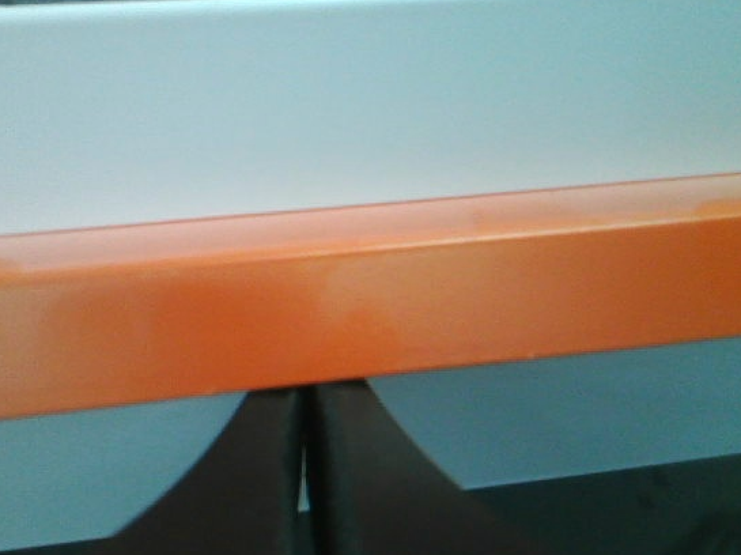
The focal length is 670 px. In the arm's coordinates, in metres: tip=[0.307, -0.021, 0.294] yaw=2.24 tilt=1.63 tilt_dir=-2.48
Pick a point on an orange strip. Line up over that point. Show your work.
Orange strip: at (53, 321)
Spot straight below the gripper: (308, 383)
Error right in the image: about -0.037 m
Error up in the image: about -0.013 m (as if seen from straight overhead; perspective puts the point's pixel above the landing spot)
Image right, in the arm's axes = (cos(yaw), sin(yaw)) = (cos(2.24), sin(2.24)) = (-0.620, 0.784)
Image up, in the arm's axes = (-sin(yaw), cos(yaw)) = (-0.784, -0.620)
Move = error right * image right + error up * image up = -0.037 * (-0.620, 0.784) + (-0.013) * (-0.784, -0.620) = (0.033, -0.021) m
New position = tip + move = (0.307, -0.021) + (0.033, -0.021) = (0.340, -0.042) m
Length of the move = sqrt(0.033^2 + (-0.021)^2) = 0.039 m
Lined up to begin with (within 0.02 m)? 0.039 >= 0.02, so no
